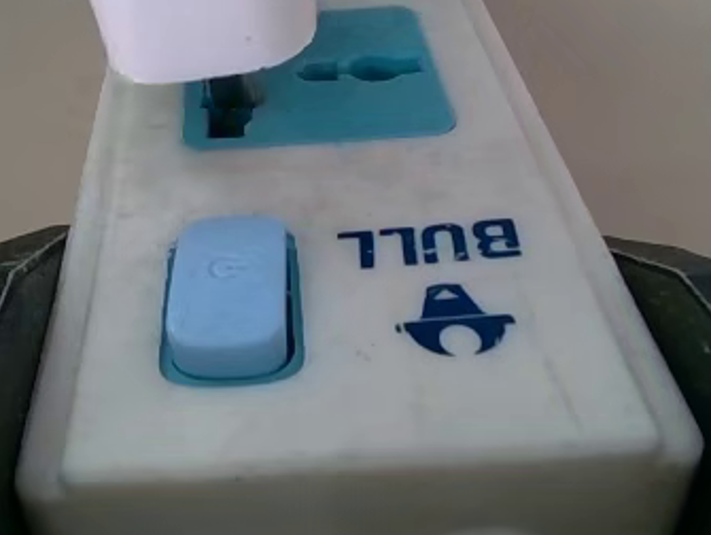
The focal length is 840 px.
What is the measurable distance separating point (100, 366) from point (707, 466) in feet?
0.163

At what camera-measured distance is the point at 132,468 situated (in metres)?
0.064

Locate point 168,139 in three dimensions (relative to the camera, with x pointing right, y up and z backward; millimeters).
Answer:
(-21, 14, -92)

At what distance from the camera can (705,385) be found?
72 mm

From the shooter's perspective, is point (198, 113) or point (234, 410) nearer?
point (234, 410)

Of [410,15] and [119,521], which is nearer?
[119,521]

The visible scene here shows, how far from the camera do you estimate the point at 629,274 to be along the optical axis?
0.277 feet

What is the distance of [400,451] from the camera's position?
66 millimetres

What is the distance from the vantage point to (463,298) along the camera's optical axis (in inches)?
3.01

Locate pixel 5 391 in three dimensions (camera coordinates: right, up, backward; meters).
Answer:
(-0.028, -0.010, -0.066)

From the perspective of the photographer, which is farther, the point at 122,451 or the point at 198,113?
the point at 198,113

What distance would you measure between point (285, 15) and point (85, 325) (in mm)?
34

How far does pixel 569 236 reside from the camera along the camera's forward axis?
0.270 ft

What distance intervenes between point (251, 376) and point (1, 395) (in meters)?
0.020

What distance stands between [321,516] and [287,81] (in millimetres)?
54

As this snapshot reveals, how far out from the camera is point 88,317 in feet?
0.243

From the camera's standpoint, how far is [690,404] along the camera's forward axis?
7.3cm

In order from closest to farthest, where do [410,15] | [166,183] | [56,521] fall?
[56,521] → [166,183] → [410,15]

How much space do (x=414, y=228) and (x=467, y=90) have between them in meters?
0.027

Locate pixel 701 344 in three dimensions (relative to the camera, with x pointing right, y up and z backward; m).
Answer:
(0.028, -0.006, -0.073)

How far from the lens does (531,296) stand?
7.7cm

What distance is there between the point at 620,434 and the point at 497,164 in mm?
33

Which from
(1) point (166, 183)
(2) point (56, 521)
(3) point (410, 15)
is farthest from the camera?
(3) point (410, 15)
